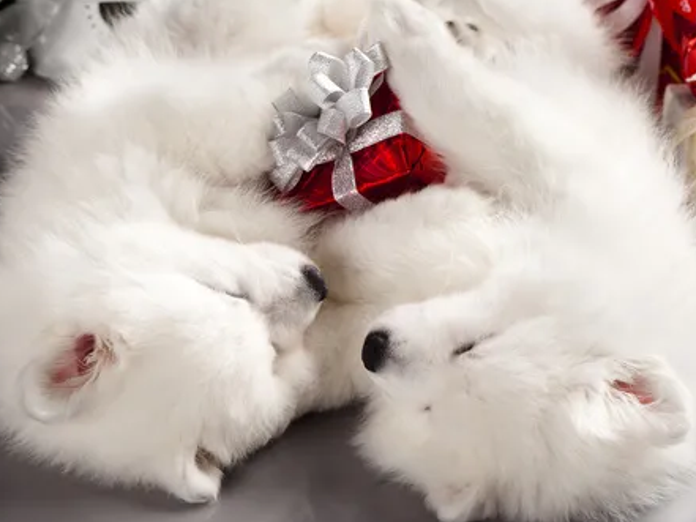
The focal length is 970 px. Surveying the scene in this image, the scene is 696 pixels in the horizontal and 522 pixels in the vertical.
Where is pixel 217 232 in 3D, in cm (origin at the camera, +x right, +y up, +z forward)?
(-29, 6, 214)

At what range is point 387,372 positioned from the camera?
5.76 ft

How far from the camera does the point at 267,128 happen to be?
2.25 m

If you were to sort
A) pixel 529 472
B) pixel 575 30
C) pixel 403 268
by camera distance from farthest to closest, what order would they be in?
pixel 575 30, pixel 403 268, pixel 529 472

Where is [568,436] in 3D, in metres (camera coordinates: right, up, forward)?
(0.38, -0.30, 1.67)

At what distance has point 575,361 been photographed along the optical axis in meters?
1.71

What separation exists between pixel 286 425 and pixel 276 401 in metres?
0.16

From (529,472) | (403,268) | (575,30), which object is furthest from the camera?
(575,30)

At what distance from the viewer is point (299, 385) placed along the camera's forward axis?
6.50 ft

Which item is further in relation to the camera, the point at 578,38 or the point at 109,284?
the point at 578,38

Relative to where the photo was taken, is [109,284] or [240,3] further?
[240,3]

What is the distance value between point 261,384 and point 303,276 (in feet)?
0.76

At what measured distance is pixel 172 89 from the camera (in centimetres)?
226

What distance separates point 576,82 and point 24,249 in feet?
4.20

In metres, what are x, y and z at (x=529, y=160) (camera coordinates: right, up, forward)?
(0.38, 0.21, 2.02)

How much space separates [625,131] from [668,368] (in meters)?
0.69

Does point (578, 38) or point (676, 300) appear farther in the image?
point (578, 38)

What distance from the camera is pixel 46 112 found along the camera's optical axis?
246 cm

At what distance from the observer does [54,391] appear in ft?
5.70

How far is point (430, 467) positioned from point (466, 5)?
1.21 metres

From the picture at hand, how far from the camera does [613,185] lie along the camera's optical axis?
1.98 meters

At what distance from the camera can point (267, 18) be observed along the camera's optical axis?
2.54 m

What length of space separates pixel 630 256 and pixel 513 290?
0.26m
